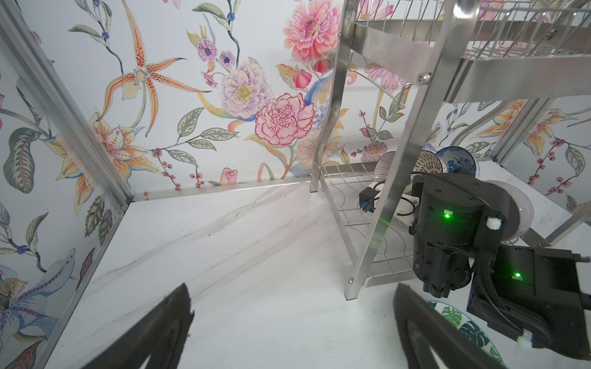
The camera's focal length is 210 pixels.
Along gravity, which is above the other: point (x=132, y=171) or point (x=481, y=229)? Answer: Point (x=481, y=229)
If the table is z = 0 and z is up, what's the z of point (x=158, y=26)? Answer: About 13.5 inches
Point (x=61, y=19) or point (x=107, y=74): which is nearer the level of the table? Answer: Point (x=107, y=74)
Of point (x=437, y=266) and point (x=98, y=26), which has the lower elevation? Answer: Point (x=437, y=266)
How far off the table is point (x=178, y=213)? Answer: About 0.0 inches
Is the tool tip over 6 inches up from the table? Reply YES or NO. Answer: YES
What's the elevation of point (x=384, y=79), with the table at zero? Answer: About 9.4 inches
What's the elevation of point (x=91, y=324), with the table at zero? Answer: About 0.0 inches
